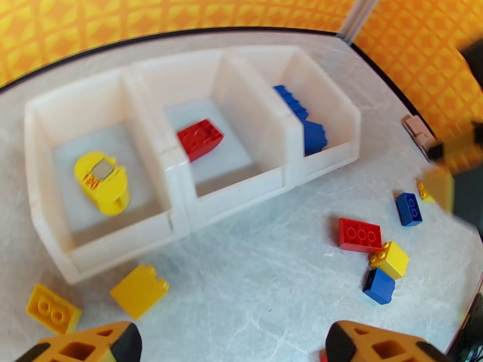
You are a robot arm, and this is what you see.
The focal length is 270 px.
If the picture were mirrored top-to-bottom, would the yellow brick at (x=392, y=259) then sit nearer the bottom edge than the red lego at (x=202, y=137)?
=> no
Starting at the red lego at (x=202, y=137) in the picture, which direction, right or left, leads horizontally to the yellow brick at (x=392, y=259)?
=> right
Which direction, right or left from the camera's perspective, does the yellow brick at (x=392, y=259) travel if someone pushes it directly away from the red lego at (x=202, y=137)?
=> right
